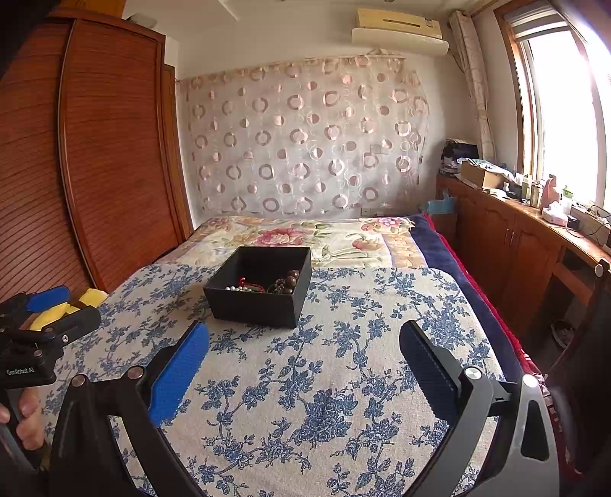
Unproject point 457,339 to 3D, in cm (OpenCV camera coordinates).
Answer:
(19.8, 10.5, 24.4)

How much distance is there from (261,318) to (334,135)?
77.24 inches

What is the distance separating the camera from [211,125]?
186.9 cm

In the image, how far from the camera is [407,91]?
155.6 centimetres

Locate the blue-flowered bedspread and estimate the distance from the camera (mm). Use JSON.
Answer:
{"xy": [344, 344], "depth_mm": 269}

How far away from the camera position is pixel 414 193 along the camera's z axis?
1979 mm

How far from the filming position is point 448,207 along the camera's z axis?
158.6 centimetres

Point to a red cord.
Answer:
(242, 281)

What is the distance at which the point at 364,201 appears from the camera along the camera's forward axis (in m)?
2.106

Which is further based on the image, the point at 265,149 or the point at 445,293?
the point at 265,149

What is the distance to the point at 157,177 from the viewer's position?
111.7cm

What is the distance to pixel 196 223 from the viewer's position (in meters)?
2.354

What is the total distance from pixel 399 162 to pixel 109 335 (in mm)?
2215

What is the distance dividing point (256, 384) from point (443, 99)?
8.106 ft

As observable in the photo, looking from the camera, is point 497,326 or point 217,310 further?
point 497,326

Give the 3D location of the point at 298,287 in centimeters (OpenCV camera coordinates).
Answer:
(-0.7, 3.8, 30.6)

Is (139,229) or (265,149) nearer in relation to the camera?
(139,229)

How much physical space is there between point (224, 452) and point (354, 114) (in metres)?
2.191

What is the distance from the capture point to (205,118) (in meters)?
1.837
